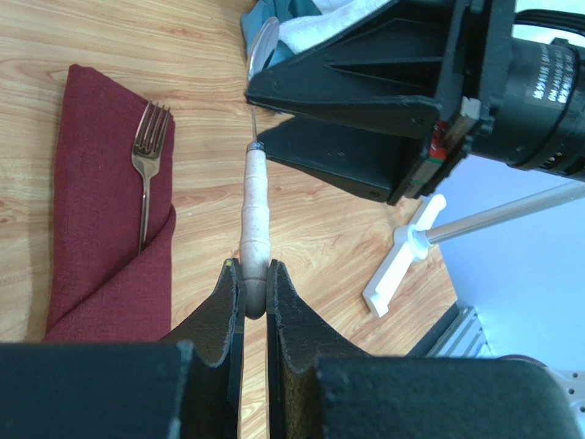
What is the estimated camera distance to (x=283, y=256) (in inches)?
16.68

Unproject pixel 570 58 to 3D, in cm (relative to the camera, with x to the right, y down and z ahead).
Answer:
(12.0, -7.0, 18.2)

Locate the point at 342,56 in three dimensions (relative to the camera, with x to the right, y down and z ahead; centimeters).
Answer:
(2.1, -7.1, 17.6)

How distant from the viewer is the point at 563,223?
705 mm

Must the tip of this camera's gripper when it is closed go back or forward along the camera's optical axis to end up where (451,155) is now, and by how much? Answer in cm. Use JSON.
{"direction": "forward", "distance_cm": 2.6}

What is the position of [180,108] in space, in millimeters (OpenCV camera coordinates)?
(-108, -106, 372)

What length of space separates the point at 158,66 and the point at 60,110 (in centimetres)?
11.7

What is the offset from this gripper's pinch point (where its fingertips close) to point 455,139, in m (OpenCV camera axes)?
(0.080, -0.053, 0.021)

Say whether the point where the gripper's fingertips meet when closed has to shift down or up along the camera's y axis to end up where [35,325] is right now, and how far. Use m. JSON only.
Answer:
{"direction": "down", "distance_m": 0.045}

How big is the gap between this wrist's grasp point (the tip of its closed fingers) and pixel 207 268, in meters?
0.205

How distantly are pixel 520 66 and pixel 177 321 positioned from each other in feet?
0.890

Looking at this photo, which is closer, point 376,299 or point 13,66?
point 13,66

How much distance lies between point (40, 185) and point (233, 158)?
0.635 feet

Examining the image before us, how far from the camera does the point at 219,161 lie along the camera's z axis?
391 mm

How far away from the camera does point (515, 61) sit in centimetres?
17.9

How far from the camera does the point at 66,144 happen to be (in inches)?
9.77

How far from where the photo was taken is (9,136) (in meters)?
0.247

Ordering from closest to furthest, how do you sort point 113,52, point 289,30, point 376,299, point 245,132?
1. point 113,52
2. point 245,132
3. point 289,30
4. point 376,299

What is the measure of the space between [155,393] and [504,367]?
0.028 m

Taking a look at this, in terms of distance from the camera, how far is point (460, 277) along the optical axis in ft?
2.645

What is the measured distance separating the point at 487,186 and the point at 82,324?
2.368 ft

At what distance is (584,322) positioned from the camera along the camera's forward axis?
0.718m

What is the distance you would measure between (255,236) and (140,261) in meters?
0.151

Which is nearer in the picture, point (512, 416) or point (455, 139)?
point (512, 416)

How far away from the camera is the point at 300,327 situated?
0.088m

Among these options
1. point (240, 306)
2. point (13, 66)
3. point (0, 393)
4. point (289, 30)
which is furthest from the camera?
point (289, 30)

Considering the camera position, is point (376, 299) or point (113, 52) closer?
point (113, 52)
